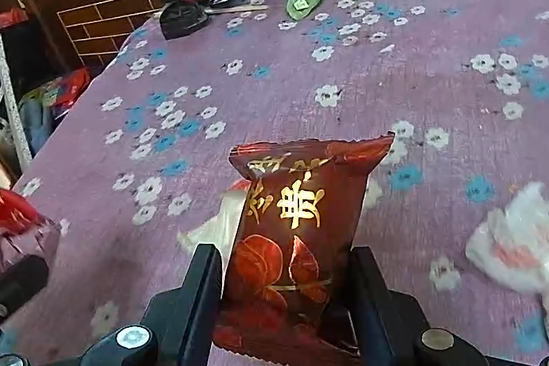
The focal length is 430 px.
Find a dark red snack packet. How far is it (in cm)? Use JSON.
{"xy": [299, 237], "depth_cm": 10.6}
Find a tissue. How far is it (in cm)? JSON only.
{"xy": [538, 251], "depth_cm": 17.4}
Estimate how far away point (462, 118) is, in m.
0.31
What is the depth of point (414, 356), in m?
0.07
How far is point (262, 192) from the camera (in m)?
0.11
